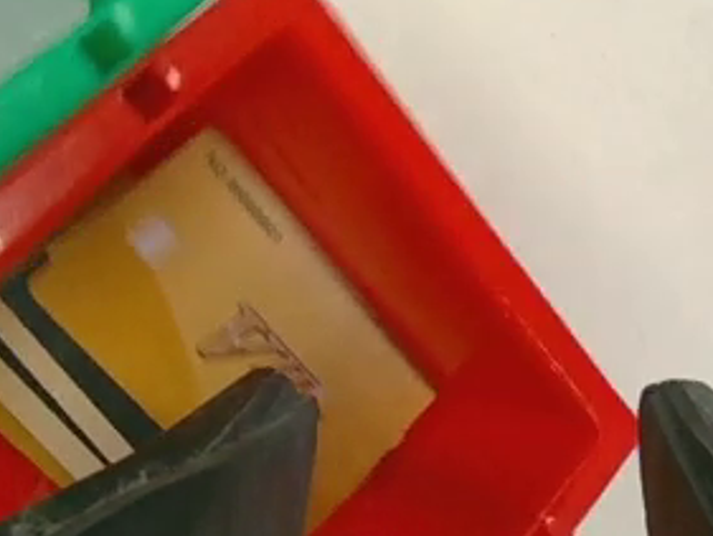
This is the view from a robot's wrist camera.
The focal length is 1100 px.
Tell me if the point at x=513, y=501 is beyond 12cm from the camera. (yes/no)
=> yes
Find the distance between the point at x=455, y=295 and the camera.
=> approximately 22.0cm
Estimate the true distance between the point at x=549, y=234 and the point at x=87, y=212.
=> approximately 12.8cm
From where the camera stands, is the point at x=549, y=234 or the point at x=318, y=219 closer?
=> the point at x=318, y=219
